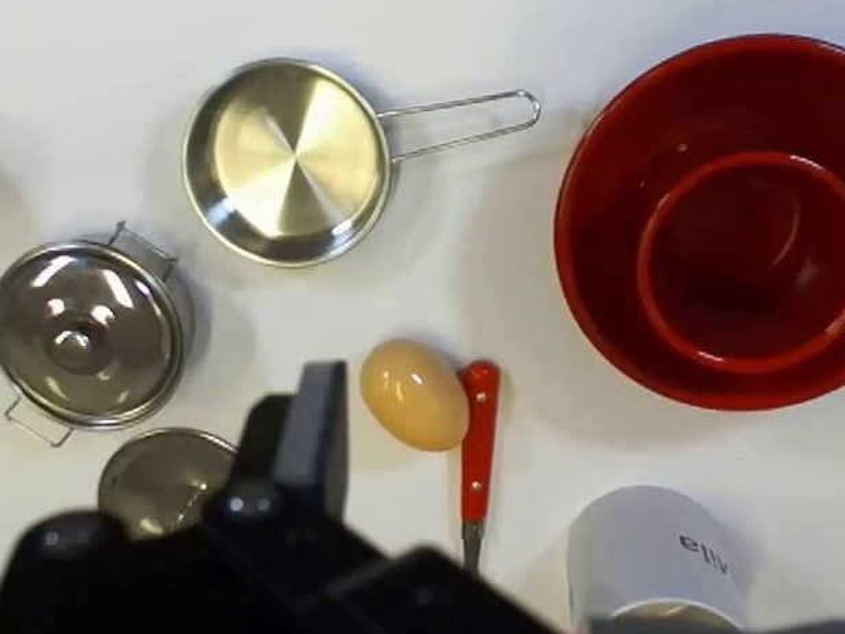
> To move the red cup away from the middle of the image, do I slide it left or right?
right
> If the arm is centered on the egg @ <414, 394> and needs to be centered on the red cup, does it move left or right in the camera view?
right
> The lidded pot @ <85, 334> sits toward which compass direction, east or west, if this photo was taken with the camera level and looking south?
east
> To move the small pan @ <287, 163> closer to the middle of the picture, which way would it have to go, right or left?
right
